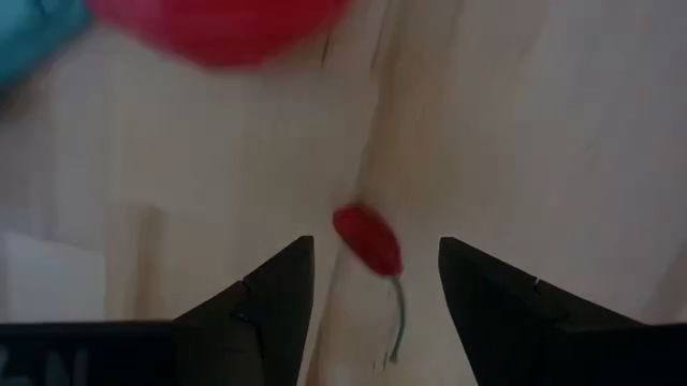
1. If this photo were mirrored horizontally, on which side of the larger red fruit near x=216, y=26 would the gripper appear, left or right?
left
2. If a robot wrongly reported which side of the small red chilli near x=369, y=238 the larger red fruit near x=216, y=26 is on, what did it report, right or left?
right
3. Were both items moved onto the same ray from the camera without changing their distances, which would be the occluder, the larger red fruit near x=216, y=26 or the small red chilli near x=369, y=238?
the larger red fruit
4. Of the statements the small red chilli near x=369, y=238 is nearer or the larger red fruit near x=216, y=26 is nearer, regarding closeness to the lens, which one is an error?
the small red chilli is nearer
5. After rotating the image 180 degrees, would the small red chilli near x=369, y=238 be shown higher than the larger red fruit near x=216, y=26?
yes
